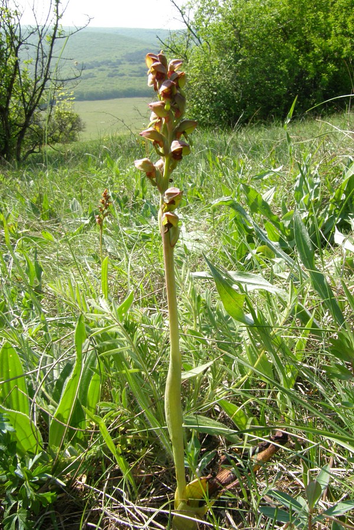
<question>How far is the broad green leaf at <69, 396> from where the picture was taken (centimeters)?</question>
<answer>42.7 centimeters</answer>
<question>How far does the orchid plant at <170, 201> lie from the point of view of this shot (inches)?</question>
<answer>12.8 inches</answer>
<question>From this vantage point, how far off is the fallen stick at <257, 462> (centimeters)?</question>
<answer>38.4 centimeters</answer>
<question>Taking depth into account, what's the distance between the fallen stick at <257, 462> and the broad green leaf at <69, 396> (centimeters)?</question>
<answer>14.2 centimeters</answer>
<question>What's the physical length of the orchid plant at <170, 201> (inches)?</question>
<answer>10.6 inches</answer>
